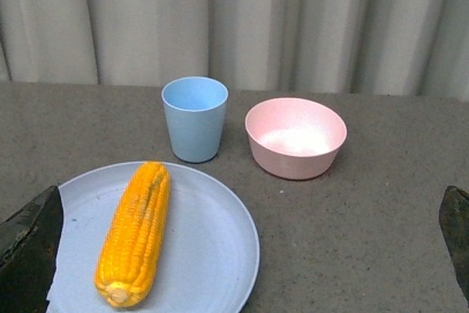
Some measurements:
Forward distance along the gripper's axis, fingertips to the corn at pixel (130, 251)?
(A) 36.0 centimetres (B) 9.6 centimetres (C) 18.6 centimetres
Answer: (C) 18.6 centimetres
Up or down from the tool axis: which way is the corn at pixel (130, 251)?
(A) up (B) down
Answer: (B) down
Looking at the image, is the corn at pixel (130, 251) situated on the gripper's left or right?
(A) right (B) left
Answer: (B) left
